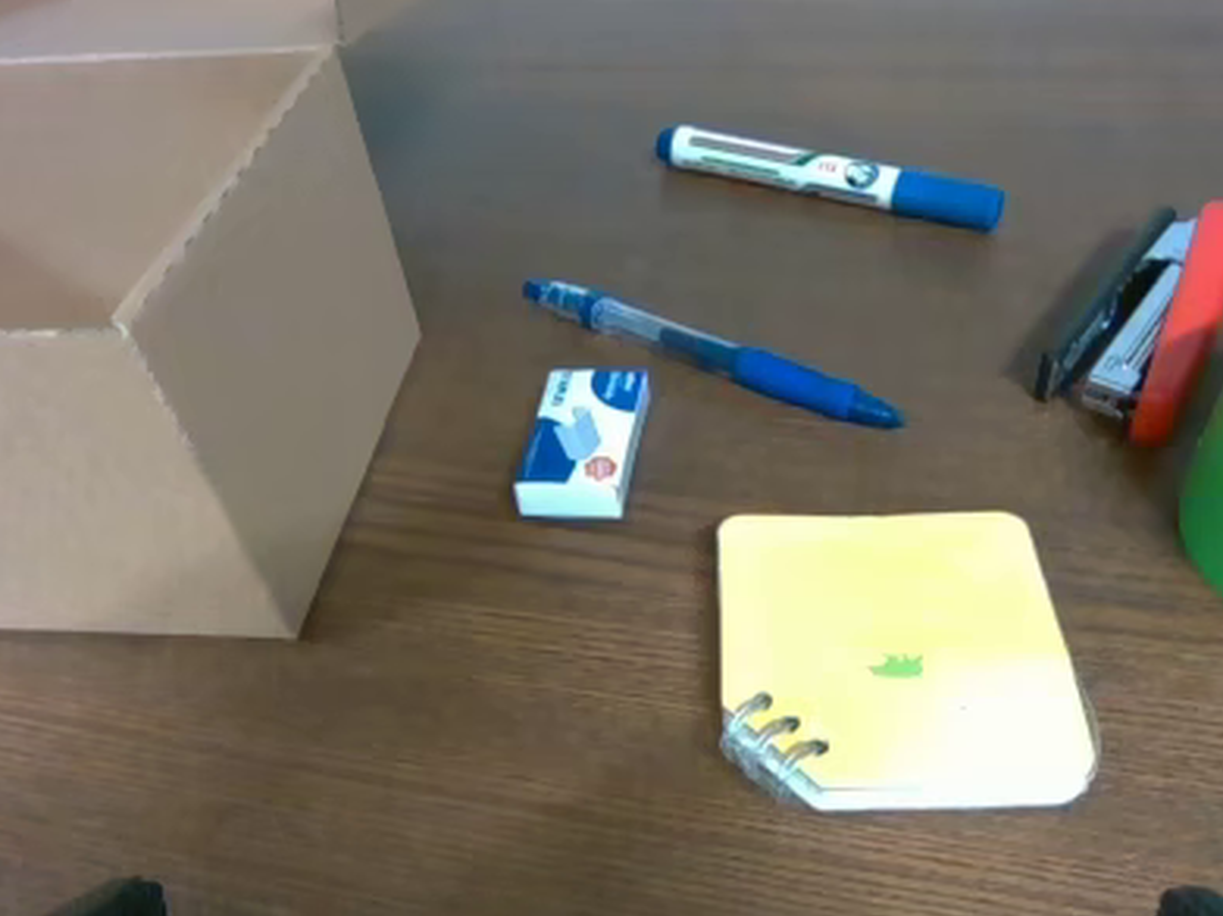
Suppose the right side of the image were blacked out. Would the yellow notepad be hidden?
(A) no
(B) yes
B

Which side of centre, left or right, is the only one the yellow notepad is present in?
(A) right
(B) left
A

